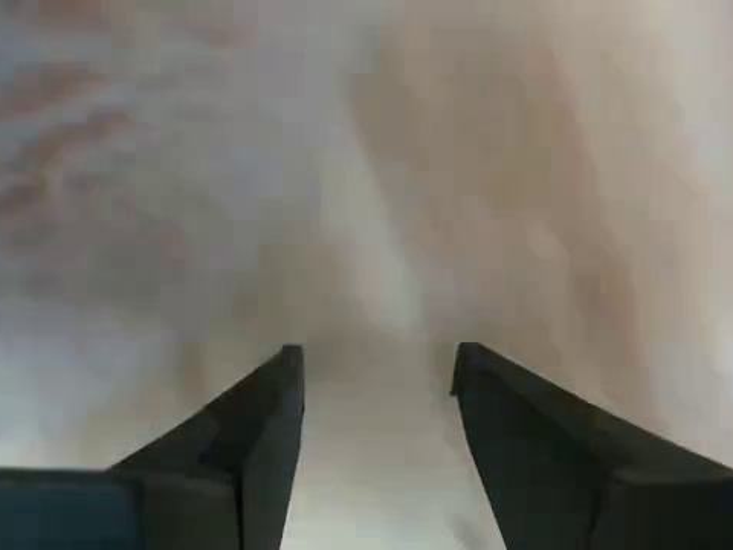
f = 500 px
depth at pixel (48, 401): 10.4 cm
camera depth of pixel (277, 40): 11.6 cm
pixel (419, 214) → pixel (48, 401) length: 9.5 cm
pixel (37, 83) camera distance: 10.6 cm
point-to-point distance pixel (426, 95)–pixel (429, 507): 9.9 cm
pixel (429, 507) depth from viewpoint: 11.7 cm
